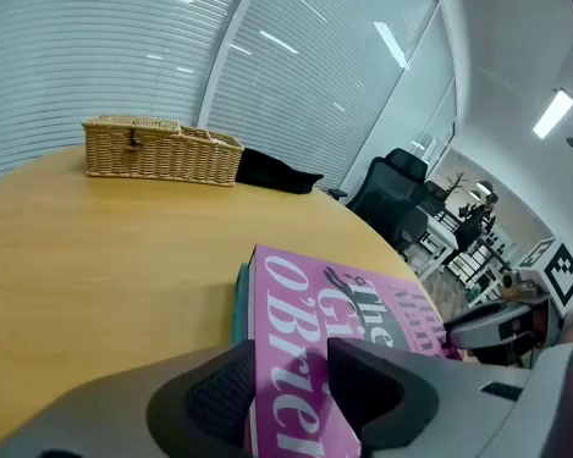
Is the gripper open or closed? Partly open, around a book
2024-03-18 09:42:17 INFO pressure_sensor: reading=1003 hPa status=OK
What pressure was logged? 1003 hPa
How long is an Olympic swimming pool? 50 metres
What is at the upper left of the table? It is a lidded wicker basket.
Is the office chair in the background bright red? No, it's black.
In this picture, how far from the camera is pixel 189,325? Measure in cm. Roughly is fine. 14 centimeters.
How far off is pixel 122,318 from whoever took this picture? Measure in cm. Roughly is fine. 11 centimeters.
